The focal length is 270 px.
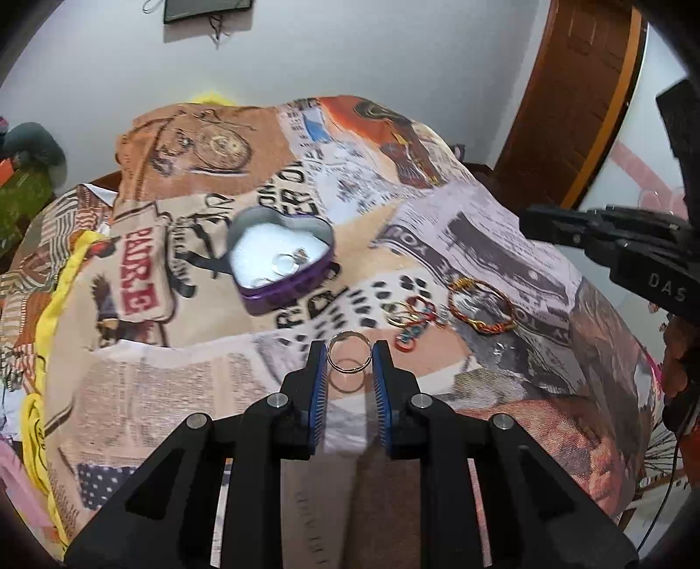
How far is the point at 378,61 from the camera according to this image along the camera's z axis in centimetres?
106.3

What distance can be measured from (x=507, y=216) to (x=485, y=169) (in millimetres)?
2028

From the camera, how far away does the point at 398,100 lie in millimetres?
1291

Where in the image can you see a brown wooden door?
(568, 101)

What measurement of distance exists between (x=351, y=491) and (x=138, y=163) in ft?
1.803

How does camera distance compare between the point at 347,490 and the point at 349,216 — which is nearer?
the point at 347,490

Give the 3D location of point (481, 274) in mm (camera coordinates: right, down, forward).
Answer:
(127, -8, 238)

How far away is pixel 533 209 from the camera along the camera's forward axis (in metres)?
0.127

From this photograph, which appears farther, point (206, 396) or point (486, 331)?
point (486, 331)

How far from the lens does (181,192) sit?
37.3 centimetres

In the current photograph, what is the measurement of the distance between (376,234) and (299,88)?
4.123ft

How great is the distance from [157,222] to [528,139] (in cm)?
218.0

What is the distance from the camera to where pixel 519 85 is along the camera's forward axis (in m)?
1.316

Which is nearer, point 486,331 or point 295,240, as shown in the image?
point 486,331

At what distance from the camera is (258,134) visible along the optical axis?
52.8 cm

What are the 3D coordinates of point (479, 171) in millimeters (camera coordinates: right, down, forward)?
(1086, -926, 1938)

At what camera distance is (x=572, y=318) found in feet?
0.659

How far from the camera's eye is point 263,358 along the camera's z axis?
0.613 ft
